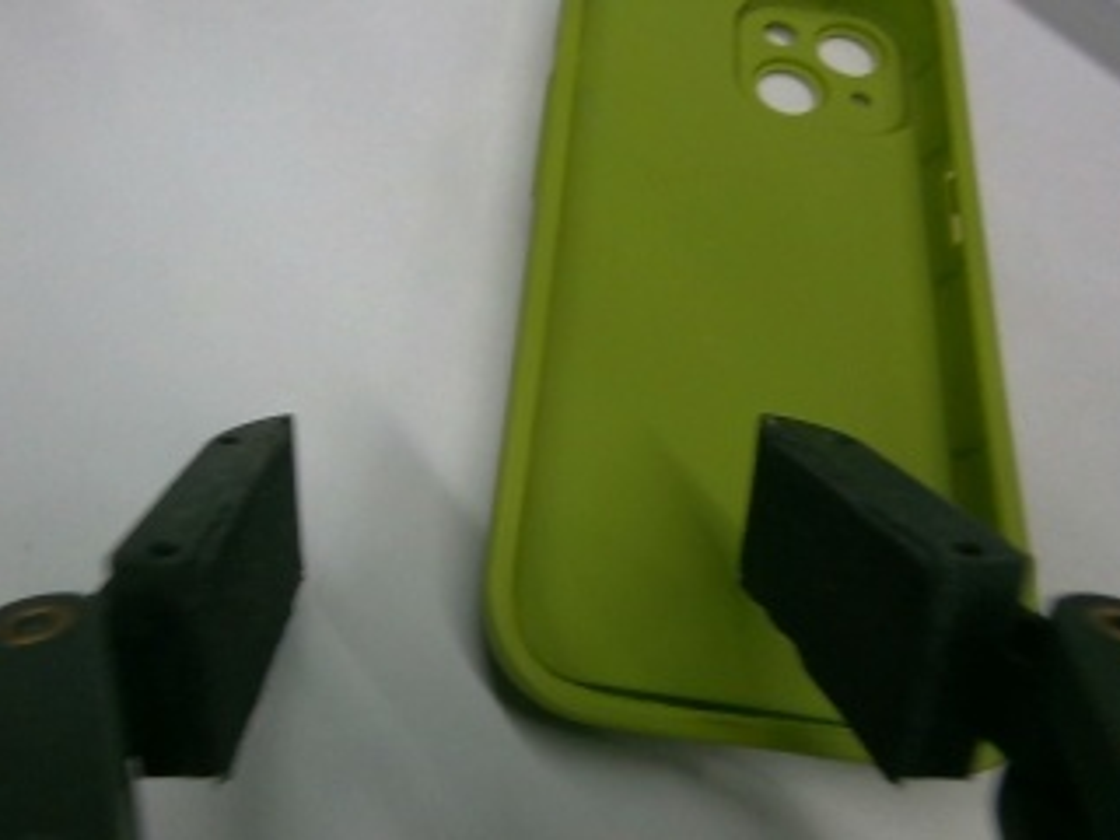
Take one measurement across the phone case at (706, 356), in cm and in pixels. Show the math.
Real span: about 8.1 cm
Edges: (520, 333), (1003, 394)
Apparent span = sqrt((1003 - 520)^2 + (394 - 333)^2) = 487 px
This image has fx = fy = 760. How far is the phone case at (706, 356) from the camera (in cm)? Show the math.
Distance = focal length * real span / apparent span = 760 * 8.1 / 487 = 12.6 cm
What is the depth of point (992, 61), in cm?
16.2
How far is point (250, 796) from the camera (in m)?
0.104
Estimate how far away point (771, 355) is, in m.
0.134
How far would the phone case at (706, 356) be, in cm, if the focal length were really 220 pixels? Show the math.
Distance = focal length * real span / apparent span = 220 * 8.1 / 487 = 3.7 cm
